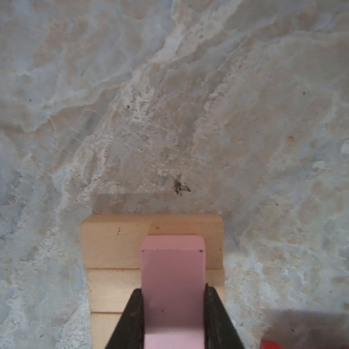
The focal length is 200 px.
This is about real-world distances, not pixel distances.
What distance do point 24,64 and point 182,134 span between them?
0.300ft

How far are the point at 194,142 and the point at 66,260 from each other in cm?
10.2

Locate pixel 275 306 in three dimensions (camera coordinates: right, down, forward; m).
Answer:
(0.063, 0.076, 0.116)

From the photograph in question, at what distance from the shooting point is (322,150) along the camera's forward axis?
10.7 cm

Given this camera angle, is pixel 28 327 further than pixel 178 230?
Yes

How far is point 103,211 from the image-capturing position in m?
0.12

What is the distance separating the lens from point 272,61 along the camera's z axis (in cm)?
10.4

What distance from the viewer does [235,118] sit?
0.352 ft

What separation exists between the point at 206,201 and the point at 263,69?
0.236 ft

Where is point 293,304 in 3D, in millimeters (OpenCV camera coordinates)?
(73, 75, 116)

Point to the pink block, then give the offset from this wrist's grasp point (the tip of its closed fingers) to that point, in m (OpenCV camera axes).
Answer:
[173, 262], offset (0.000, -0.019, -0.005)

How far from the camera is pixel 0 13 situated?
0.11 metres

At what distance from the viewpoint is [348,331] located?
11.6cm

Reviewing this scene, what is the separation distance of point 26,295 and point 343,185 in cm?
20.2

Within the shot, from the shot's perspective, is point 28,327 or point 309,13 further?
point 28,327

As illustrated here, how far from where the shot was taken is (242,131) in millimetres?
108

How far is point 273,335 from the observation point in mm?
118
